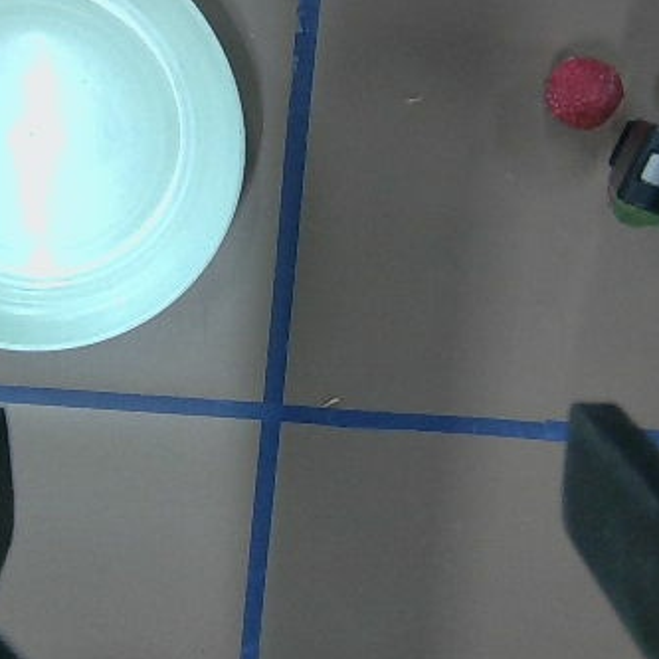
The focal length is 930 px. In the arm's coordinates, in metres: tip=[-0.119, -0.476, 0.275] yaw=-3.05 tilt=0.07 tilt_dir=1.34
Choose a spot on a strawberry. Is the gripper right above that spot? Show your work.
Strawberry: at (584, 88)
Where the gripper would land: (270, 125)
Gap right in the image: about 0.129 m
Gap up in the image: about 0.019 m
Image right, in the arm's axes = (cos(yaw), sin(yaw)) = (cos(-3.05), sin(-3.05)) = (-0.996, -0.091)
Image up, in the arm's axes = (-sin(yaw), cos(yaw)) = (0.091, -0.996)
Move = gap right * image right + gap up * image up = 0.129 * (-0.996, -0.091) + 0.019 * (0.091, -0.996) = (-0.127, -0.031) m
Goal = tip + move = (-0.119, -0.476) + (-0.127, -0.031) = (-0.246, -0.507) m
Length of the move = sqrt((-0.127)^2 + (-0.031)^2) = 0.131 m
Lined up (within 0.02 m)? 0.131 >= 0.02, so no
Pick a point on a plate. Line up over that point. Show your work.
Plate: at (20, 113)
Where the gripper would land: (270, 125)
Gap right in the image: about -0.113 m
Gap up in the image: about 0.007 m
Image right, in the arm's axes = (cos(yaw), sin(yaw)) = (cos(-3.05), sin(-3.05)) = (-0.996, -0.091)
Image up, in the arm's axes = (-sin(yaw), cos(yaw)) = (0.091, -0.996)
Move = gap right * image right + gap up * image up = -0.113 * (-0.996, -0.091) + 0.007 * (0.091, -0.996) = (0.113, 0.003) m
Goal = tip + move = (-0.119, -0.476) + (0.113, 0.003) = (-0.006, -0.473) m
Length of the move = sqrt(0.113^2 + 0.003^2) = 0.113 m
Lined up already (within 0.02 m)? 0.113 >= 0.02, so no
